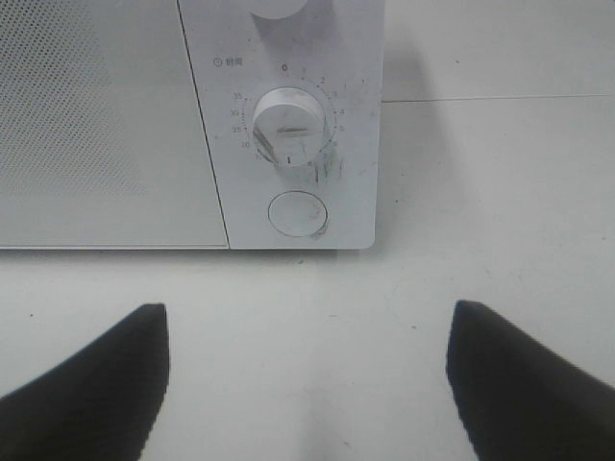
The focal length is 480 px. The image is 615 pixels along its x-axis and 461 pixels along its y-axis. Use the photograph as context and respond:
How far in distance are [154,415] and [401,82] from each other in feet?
1.651

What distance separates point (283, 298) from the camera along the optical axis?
29.7 centimetres

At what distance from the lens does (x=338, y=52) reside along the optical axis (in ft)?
0.745

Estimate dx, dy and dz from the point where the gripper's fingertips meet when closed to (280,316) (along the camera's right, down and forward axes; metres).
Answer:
(-0.017, 0.031, 0.165)

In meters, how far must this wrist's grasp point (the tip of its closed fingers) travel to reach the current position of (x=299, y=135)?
0.135

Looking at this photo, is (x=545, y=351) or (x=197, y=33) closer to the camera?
(x=545, y=351)

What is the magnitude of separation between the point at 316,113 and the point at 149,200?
122 millimetres

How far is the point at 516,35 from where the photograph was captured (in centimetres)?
65.4

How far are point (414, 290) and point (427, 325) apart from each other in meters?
0.027

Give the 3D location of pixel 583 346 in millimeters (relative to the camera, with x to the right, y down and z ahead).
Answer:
(147, 71, 258)

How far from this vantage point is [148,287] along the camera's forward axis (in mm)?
311

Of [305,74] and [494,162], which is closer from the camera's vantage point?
[305,74]

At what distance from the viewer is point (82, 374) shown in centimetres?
8.3

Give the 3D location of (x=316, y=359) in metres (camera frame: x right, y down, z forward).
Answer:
(0.005, 0.080, 0.259)

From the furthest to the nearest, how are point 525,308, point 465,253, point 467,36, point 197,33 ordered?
point 467,36 → point 465,253 → point 525,308 → point 197,33

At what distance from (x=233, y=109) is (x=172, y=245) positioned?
0.110 m

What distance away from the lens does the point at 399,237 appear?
1.106 feet

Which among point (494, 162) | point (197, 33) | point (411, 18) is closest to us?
point (197, 33)

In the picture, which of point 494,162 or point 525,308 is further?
point 494,162

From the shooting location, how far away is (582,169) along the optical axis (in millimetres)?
395

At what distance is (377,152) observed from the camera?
25.9cm

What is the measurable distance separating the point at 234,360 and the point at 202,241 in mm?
82

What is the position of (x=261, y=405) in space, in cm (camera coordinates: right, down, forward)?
(-2.3, 9.7, 24.0)

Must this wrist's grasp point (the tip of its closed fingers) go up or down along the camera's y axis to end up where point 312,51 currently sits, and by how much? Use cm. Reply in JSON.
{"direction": "up", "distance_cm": 10.7}

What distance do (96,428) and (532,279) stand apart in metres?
0.279

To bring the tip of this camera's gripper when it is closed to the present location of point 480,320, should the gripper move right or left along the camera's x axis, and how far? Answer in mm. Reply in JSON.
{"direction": "right", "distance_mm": 37}

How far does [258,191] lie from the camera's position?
0.921ft
